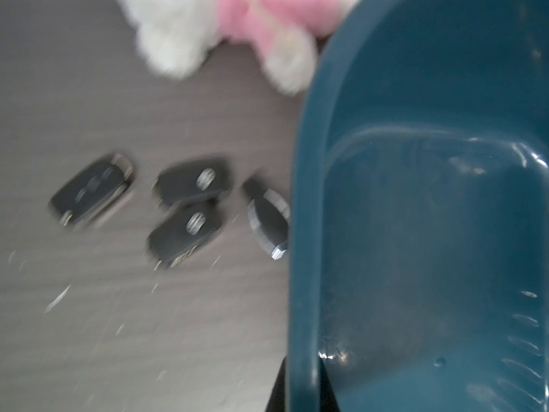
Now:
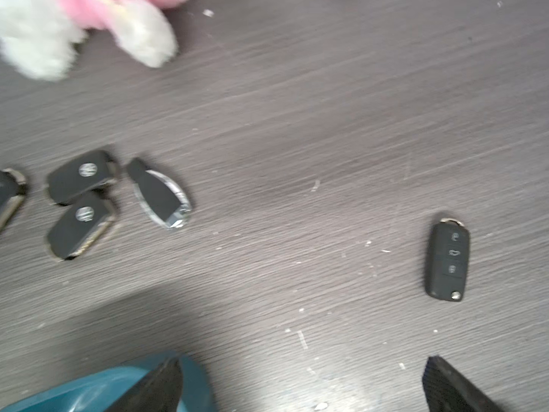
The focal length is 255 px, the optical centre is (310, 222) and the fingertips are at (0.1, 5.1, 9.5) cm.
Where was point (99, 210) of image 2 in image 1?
[211, 221]
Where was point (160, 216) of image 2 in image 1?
[272, 242]
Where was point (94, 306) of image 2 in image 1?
[181, 318]
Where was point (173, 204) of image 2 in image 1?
[287, 231]
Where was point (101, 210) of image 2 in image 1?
[214, 222]
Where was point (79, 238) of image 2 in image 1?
[184, 245]
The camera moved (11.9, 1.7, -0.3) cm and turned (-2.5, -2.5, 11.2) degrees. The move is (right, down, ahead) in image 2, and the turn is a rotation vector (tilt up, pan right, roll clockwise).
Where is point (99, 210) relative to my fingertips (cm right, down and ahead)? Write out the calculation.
Same point in image 1: (211, 221)
Lens distortion: small
Without the rotation = (211, 221) rotated by (2.5, 2.5, -11.2) degrees = (224, 228)
Disparity in x = 224 − 99 = 125 px
Pixels from centre = 224 − 310 = -86 px
Depth = (focal length × move right − pixels from centre × move ahead) ÷ disparity = (255 × 11.9 − (-86) × (-0.3)) ÷ 125 = (3034.5 − 25.8) ÷ 125 = 3008.7 ÷ 125 = 24.1 cm
Right of the camera = (x − centre x) × depth ÷ focal length = (99 − 310) × 24.1 ÷ 255 = -19.9 cm
Down from the camera = (y − centre y) × depth ÷ focal length = (210 − 222) × 24.1 ÷ 255 = -1.1 cm
From the fingertips = (right, down, depth) − fingertips = (-19.9, -1.1, 24.1) − (0.1, 5.1, 9.5) = (-20.0, -6.2, 14.6) cm
Is that point where the fingertips would close? no
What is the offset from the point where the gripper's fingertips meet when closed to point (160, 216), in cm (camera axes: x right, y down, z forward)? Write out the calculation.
Same point in image 1: (272, 242)
Lens distortion: small
Without the rotation = (272, 242) rotated by (2.5, 2.5, -11.2) degrees = (287, 237)
Disparity in x = 287 − 160 = 127 px
Pixels from centre = 287 − 310 = -23 px
Depth = (focal length × move right − pixels from centre × move ahead) ÷ disparity = (255 × 11.9 − (-23) × (-0.3)) ÷ 127 = (3034.5 − 6.9) ÷ 127 = 3027.6 ÷ 127 = 23.8 cm
Right of the camera = (x − centre x) × depth ÷ focal length = (160 − 310) × 23.8 ÷ 255 = -14.0 cm
Down from the camera = (y − centre y) × depth ÷ focal length = (216 − 222) × 23.8 ÷ 255 = -0.6 cm
From the fingertips = (right, down, depth) − fingertips = (-14.0, -0.6, 23.8) − (0.1, 5.1, 9.5) = (-14.1, -5.7, 14.3) cm
Is that point where the fingertips would close? no
